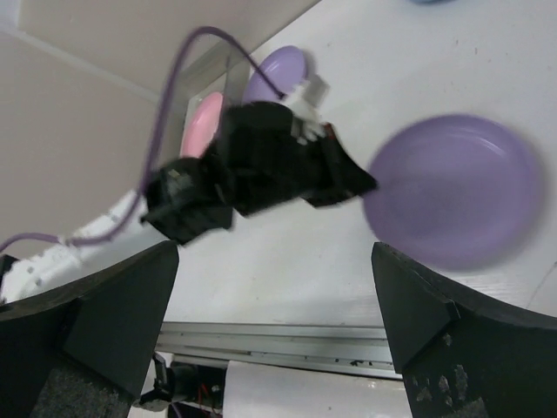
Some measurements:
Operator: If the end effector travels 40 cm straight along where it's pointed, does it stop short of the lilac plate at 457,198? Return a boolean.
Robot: False
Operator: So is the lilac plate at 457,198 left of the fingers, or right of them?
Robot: Right, I think.
